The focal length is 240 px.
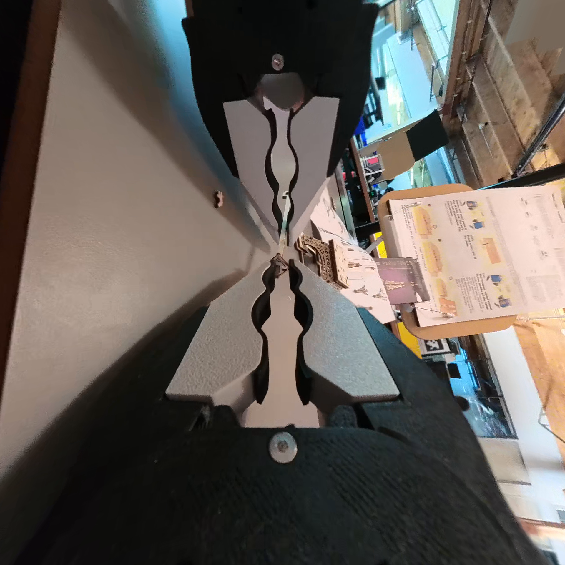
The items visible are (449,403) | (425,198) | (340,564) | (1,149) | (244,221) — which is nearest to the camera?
(340,564)

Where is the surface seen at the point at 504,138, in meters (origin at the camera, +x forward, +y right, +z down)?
(4.647, 4.358, -2.824)

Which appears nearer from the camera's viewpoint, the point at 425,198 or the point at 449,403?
the point at 449,403

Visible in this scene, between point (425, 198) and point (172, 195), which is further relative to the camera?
point (425, 198)

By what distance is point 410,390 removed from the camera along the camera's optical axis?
6.5 centimetres

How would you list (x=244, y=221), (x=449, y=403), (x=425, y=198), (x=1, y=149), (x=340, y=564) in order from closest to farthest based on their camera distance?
(x=340, y=564) < (x=449, y=403) < (x=1, y=149) < (x=244, y=221) < (x=425, y=198)

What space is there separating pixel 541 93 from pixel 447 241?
5.526 meters

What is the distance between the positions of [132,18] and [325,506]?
0.694 ft

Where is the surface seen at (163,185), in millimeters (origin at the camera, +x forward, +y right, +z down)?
(116, -58, -47)

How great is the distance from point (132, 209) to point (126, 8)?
0.364 ft

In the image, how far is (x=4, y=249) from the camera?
0.065 m

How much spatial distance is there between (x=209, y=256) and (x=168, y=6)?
16.6 centimetres

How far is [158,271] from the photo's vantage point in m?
0.103

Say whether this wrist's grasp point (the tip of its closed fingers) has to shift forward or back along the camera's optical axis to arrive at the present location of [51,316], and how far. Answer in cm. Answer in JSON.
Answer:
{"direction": "back", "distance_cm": 8.4}

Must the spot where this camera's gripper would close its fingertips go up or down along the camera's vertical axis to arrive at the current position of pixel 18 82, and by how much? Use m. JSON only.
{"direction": "up", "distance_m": 0.050}

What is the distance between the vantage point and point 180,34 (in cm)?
15.8

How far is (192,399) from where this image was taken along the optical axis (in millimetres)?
63

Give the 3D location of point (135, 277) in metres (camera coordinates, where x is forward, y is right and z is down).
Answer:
(0.094, -0.058, -0.002)

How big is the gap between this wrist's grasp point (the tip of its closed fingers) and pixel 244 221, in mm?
49

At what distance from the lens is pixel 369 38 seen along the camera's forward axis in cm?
10.8

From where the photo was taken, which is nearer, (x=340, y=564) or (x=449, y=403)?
(x=340, y=564)

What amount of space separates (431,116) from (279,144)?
6.893 feet

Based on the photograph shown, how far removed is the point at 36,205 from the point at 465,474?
13.0cm

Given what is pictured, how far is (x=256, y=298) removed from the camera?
99 millimetres

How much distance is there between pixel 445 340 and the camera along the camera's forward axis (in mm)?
2435

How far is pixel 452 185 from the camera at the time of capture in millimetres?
554

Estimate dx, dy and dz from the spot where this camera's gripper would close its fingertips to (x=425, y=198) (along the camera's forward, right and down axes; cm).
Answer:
(39.1, 32.7, -17.9)
